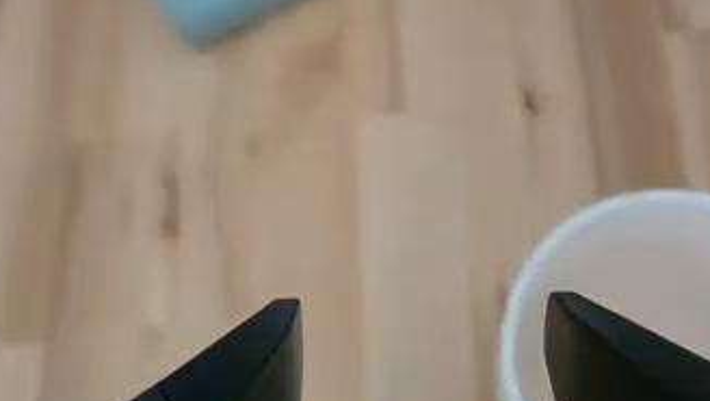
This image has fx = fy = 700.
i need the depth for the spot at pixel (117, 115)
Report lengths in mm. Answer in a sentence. It's roughly 321mm from the lens.
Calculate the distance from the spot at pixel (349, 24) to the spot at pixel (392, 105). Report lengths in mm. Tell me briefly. approx 46mm
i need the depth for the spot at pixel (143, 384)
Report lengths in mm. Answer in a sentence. It's 279mm away.
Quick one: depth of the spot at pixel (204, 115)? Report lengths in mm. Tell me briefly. 315mm from the camera.
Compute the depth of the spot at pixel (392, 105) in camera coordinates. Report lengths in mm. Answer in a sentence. I'd estimate 303mm.
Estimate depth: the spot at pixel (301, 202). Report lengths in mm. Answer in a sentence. The spot at pixel (301, 202) sits about 294mm away.
